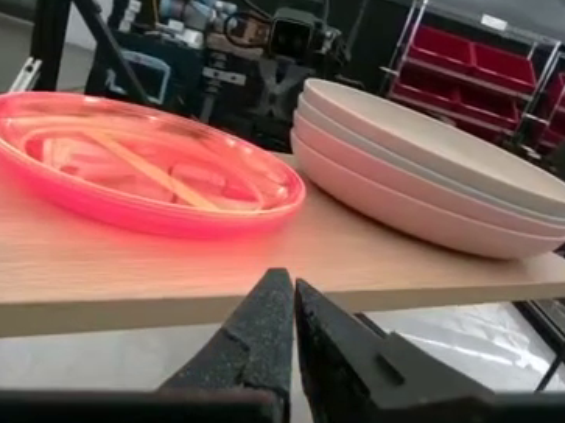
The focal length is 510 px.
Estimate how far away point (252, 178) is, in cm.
27.9
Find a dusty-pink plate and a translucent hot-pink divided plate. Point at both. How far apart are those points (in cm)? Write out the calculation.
Dusty-pink plate: at (459, 234), depth ≈ 26.4 cm
Translucent hot-pink divided plate: at (128, 164), depth ≈ 25.3 cm
Offset in the image plane ≈ 17.5 cm
Depth offset = 26.4 - 25.3 = 1.1 cm
Distance = sqrt(offset in the image plane^2 + depth offset^2) = sqrt(17.5^2 + 1.1^2) = 17.5 cm
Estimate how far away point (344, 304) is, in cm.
19.9
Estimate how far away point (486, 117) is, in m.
3.65
